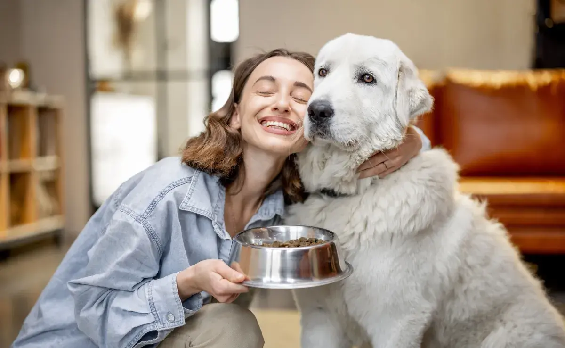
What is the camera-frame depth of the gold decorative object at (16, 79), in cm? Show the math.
Opposite edges: (16, 68), (16, 88)
Physical span across the line of sight ≈ 19.6 cm
Span in the image = 88 - 68 = 20 px
Focal length ≈ 480 px
Depth = focal length × physical span / span in the image = 480 × 19.6 / 20 = 470.4 cm
